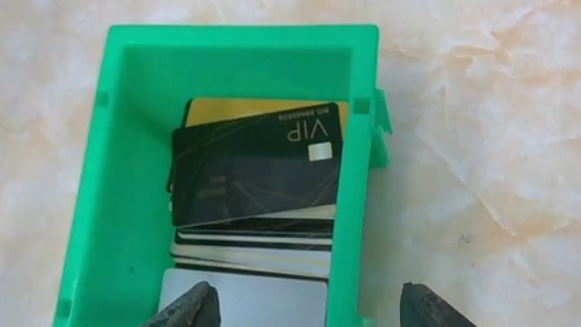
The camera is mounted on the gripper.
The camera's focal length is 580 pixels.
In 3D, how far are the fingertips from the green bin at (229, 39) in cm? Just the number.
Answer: 13
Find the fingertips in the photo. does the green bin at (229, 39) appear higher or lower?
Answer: higher
